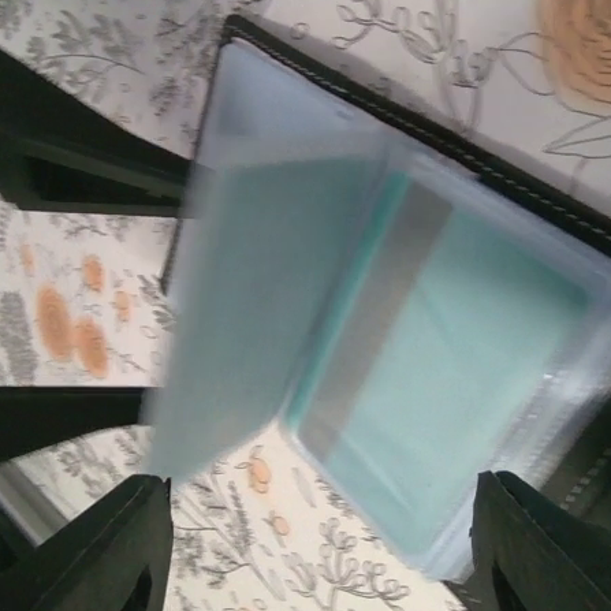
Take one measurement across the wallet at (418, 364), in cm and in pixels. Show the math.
Physical size ~ 9.9 cm
Edge pixels: (356, 509), (505, 161)
Size in the image = sqrt((505 - 356)**2 + (509 - 161)**2) = 379 px
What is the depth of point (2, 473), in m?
0.407
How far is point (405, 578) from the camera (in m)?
0.173
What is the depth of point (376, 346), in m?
0.150
